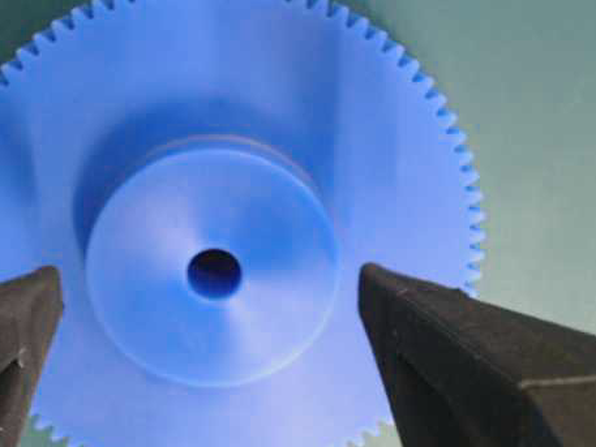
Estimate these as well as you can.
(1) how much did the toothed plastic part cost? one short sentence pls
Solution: I can't tell its price from a photo.
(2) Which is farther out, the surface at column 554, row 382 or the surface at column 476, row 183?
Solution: the surface at column 476, row 183
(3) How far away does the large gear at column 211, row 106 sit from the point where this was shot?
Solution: approx. 0.184 meters
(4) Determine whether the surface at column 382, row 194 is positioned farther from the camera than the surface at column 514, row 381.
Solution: yes
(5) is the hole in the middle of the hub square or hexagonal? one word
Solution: Round.
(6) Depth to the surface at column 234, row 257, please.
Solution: approx. 0.192 meters
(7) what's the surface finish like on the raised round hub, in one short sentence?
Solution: It looks smooth, with a soft sheen.
